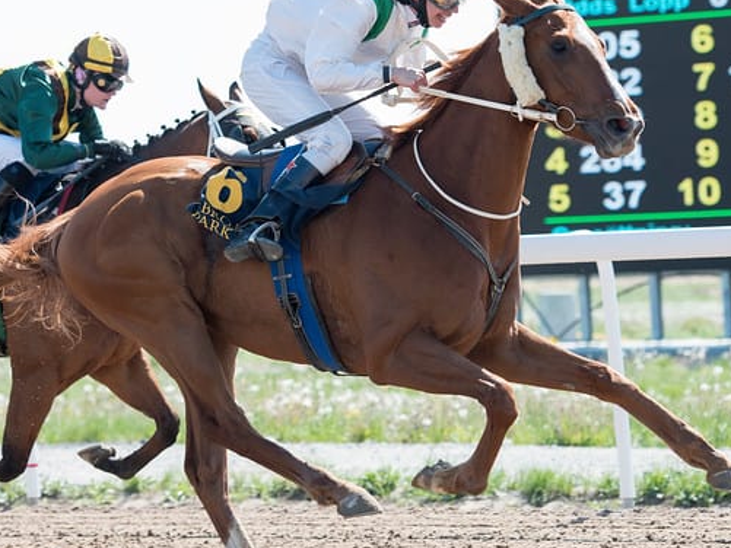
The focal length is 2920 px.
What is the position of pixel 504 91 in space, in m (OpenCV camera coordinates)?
(0.47, -0.62, 9.88)

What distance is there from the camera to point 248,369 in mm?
28609

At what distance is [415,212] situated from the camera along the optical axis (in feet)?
32.4

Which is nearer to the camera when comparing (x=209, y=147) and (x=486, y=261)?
(x=486, y=261)

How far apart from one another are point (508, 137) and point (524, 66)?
383 mm

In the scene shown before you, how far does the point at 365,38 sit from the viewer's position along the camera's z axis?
10.2 m

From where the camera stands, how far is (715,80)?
690 inches

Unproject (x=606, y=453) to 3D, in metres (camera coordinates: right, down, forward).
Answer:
(1.27, 0.95, 15.38)

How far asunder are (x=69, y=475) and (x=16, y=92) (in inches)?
129

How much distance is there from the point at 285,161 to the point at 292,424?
308 inches

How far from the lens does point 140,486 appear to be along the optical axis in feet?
49.8

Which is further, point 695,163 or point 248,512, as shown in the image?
point 695,163

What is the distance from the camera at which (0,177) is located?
12945 mm

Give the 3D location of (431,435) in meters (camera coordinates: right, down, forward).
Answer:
(0.38, 0.95, 17.12)

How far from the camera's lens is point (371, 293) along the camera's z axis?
31.9ft

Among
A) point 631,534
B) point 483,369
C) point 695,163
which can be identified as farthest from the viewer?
point 695,163

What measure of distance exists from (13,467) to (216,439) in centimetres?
216

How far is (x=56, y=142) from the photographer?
13.3 metres

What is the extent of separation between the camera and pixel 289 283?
33.2 feet

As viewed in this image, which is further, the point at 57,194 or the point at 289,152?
the point at 57,194

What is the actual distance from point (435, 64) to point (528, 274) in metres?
8.17

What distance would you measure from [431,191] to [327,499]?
3.73 ft

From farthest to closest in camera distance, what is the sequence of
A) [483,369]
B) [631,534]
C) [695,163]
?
1. [695,163]
2. [631,534]
3. [483,369]
